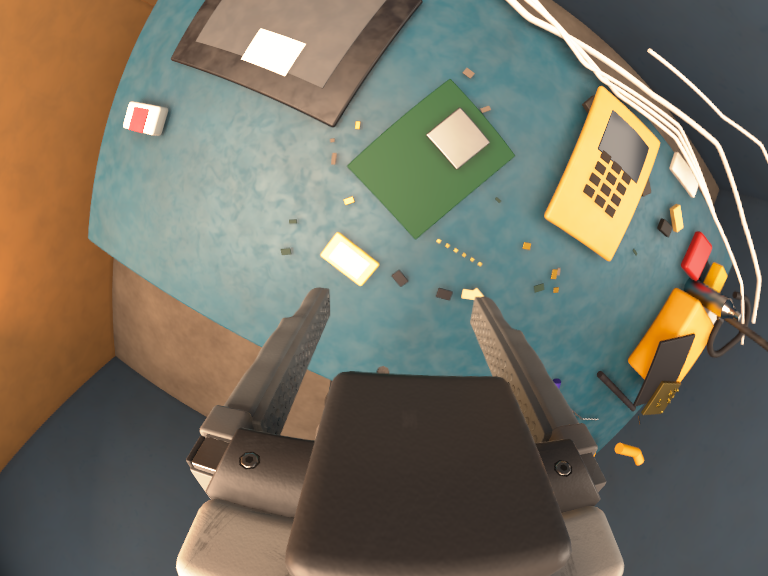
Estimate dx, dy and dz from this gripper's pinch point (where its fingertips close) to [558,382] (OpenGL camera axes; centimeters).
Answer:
(46.7, -24.8, -53.3)

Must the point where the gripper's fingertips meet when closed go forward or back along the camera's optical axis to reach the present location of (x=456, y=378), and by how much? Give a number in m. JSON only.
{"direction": "back", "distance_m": 0.120}

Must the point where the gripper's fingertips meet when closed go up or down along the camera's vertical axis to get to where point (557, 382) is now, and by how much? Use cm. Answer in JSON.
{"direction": "down", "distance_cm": 24.8}

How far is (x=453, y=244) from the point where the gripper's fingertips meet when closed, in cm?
46.1

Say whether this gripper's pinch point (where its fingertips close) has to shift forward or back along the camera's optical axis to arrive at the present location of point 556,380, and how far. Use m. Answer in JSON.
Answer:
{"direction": "forward", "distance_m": 0.542}

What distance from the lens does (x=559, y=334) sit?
668 mm

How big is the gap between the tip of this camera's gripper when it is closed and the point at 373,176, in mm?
441

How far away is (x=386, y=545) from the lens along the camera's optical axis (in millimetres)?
22

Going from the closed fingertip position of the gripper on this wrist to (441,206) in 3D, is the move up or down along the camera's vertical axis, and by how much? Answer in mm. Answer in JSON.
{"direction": "up", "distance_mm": 168}

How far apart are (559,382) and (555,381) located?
12 mm

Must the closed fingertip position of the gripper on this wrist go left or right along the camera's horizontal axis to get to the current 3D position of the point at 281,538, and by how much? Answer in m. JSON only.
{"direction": "left", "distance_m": 0.027}

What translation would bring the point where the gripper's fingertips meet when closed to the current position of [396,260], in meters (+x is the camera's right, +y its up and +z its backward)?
(0.016, 0.067, -0.448)

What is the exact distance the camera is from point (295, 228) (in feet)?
1.961

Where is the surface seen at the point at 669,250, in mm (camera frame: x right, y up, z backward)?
(796, 105, -567)

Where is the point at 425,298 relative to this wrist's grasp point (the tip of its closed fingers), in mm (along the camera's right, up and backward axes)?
(79, -13, -477)

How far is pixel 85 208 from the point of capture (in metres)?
1.026

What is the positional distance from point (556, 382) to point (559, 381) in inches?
0.44

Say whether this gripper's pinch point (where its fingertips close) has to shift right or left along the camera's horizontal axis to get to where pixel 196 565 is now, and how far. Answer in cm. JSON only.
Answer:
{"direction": "left", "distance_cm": 4.0}

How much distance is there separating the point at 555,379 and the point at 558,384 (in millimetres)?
21

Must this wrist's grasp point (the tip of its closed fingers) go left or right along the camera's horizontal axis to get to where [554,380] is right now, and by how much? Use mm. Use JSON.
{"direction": "right", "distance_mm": 460}
